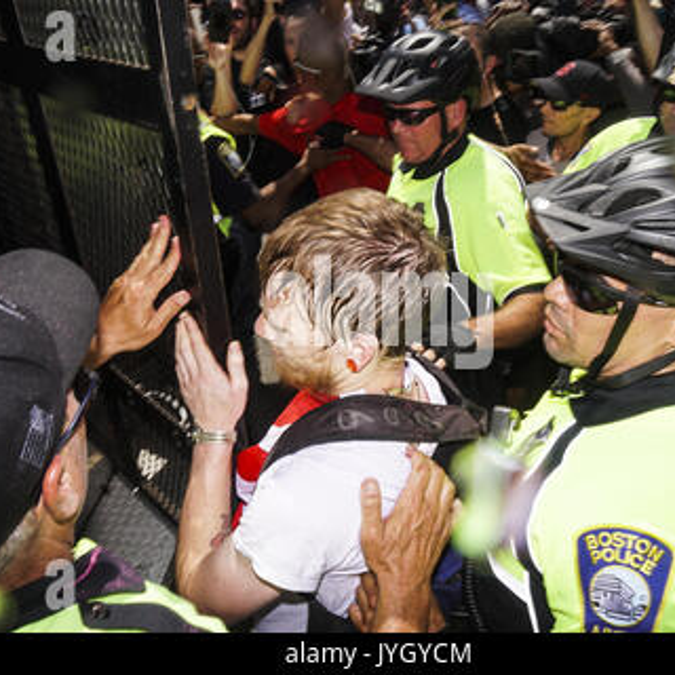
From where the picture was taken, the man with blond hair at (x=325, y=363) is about 73.7 cm away.
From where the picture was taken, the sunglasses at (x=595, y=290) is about 73.6 cm away.
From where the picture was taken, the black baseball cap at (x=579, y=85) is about 163.5 cm away.
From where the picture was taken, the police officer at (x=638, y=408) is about 69.0 cm away.
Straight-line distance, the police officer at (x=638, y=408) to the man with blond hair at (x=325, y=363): 33.4 cm.
